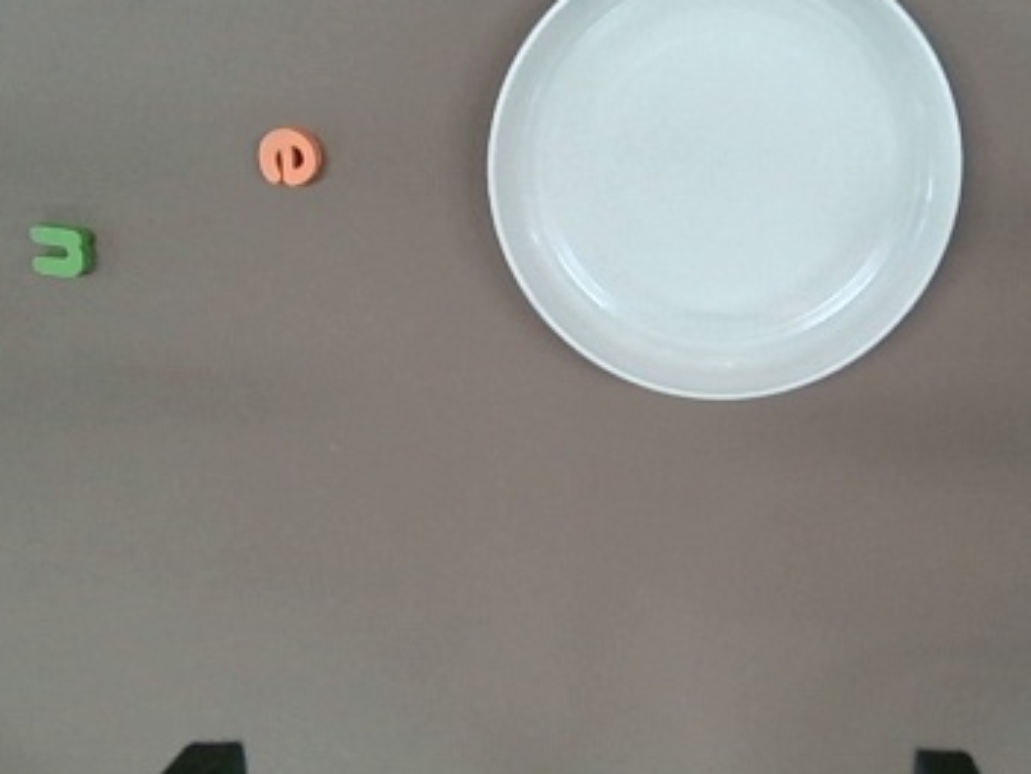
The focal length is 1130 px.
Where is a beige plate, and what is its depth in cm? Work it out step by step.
Position in the image: (725, 162)
Opposite edges: (486, 166), (962, 166)
Size in the image = 962 - 486 = 476 px
True size ≈ 19.9 cm
Distance from the camera = focal length * true size / size in the image = 1130 * 19.9 / 476 = 47.2 cm
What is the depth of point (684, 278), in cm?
51.2
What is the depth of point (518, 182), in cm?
48.6
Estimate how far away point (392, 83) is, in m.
0.49
